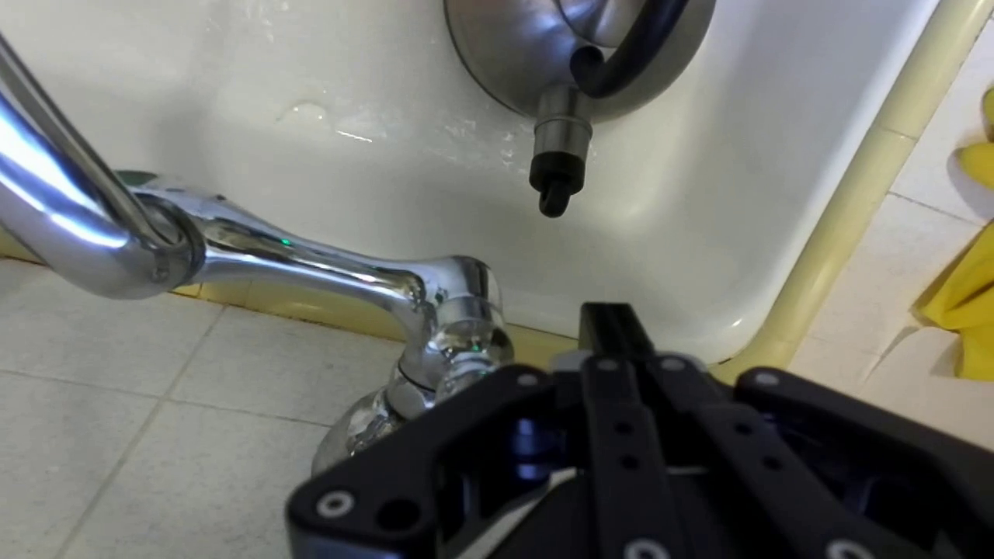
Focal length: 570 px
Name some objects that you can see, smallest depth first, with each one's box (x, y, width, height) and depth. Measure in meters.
chrome faucet: [0, 36, 513, 435]; 0.145 m
stainless steel kettle: [444, 0, 271, 217]; 0.370 m
white sink: [0, 0, 938, 362]; 0.459 m

